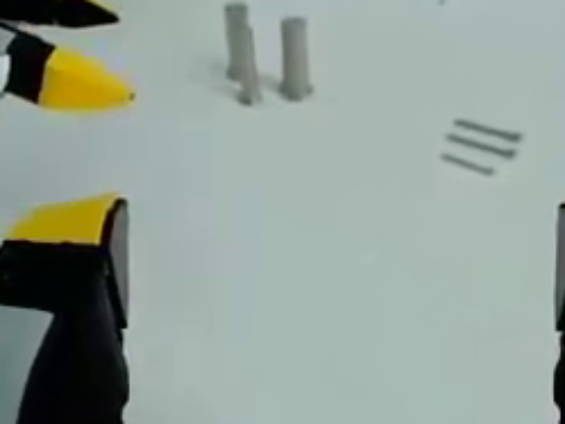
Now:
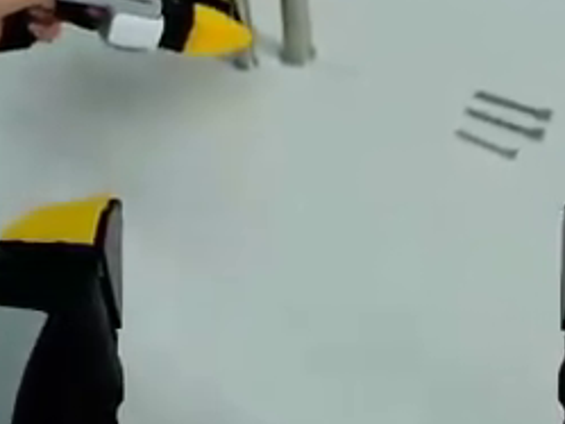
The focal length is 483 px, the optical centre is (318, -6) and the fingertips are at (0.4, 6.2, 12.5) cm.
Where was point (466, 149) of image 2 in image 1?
[450, 170]
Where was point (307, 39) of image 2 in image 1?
[305, 77]
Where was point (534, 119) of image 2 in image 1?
[507, 141]
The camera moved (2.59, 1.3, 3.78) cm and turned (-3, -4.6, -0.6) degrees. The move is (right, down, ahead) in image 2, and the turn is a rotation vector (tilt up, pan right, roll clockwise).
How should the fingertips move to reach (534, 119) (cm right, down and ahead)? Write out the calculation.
Same point in image 1: (507, 141)
Lens distortion: too large to triangulate
Estimated depth ~ 26.8 cm
Right of the camera ~ 13.2 cm
Down from the camera ~ 7.7 cm
Offset = (right, down, depth) - fingertips = (13.2, 7.7, 26.8) - (0.4, 6.2, 12.5) = (12.8, 1.5, 14.3) cm
Would the fingertips close on that exact spot? no
